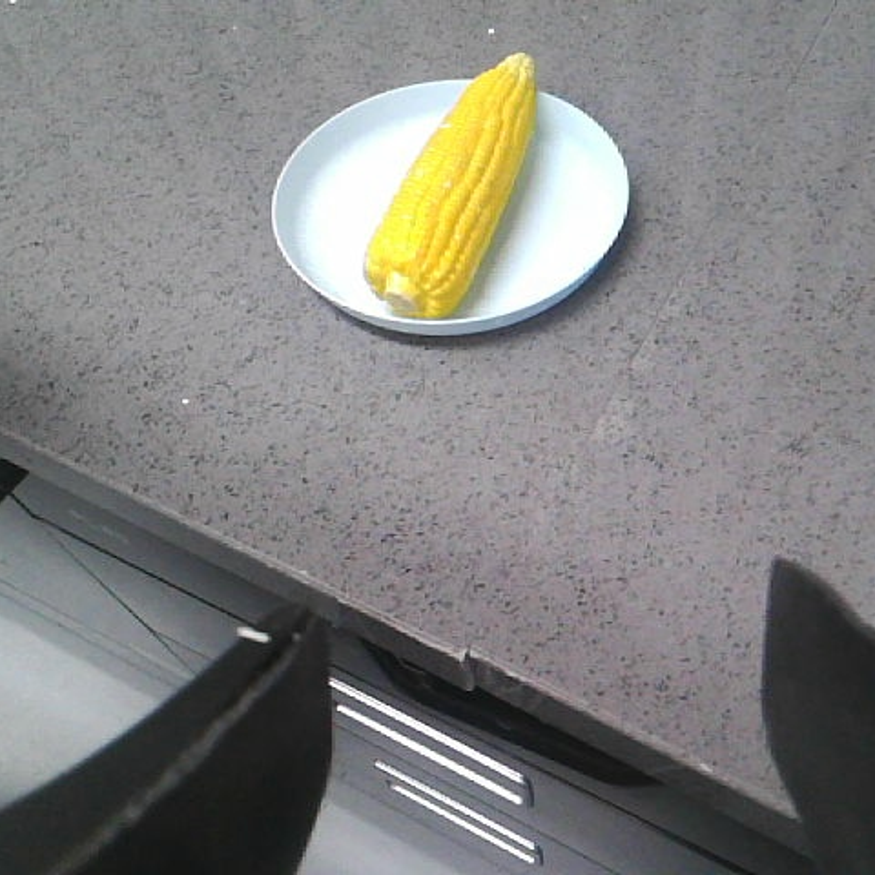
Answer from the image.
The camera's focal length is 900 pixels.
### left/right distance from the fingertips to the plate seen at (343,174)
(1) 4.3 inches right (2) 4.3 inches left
2

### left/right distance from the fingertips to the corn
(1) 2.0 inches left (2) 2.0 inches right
1

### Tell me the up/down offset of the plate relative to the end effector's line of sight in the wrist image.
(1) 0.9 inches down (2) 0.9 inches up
2

